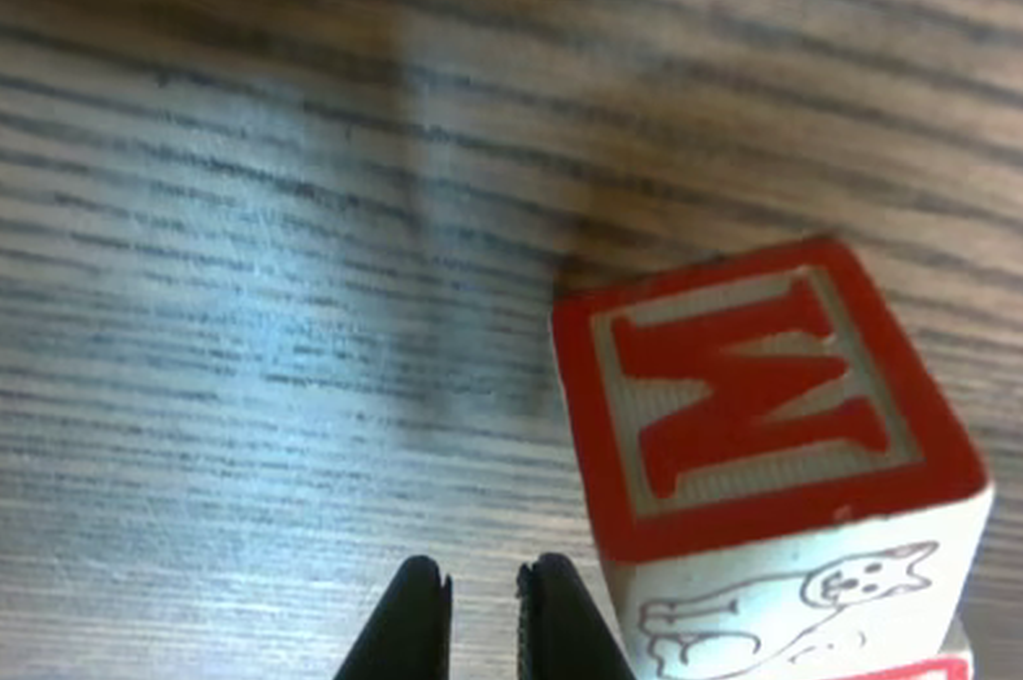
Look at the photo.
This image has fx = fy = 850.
> The cat block at (790, 494) less wide than 4 centimeters?
a) Yes
b) No
a) Yes
> What's the camera depth reading for the cat block at (790, 494)?
a) 7 centimeters
b) 3 centimeters
a) 7 centimeters
